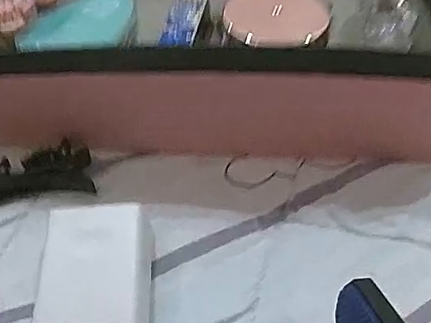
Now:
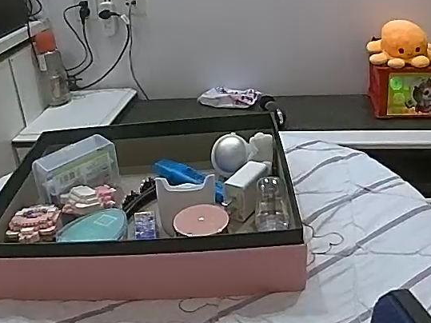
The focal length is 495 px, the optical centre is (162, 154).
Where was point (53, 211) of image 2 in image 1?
out of view
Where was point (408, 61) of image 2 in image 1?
out of view
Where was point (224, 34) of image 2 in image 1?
out of view
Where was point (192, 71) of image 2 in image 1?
out of view
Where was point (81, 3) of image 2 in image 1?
out of view
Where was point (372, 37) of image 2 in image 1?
out of view
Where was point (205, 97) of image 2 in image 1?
out of view
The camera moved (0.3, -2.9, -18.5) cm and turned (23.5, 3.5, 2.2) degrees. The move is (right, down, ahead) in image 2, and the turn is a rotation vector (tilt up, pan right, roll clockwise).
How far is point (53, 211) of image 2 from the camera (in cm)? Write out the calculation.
Match in image 1: out of view, so can't triangulate
Estimated depth ≈ 48.2 cm
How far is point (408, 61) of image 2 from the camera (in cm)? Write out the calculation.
Match in image 1: out of view, so can't triangulate
Estimated depth ≈ 125.5 cm
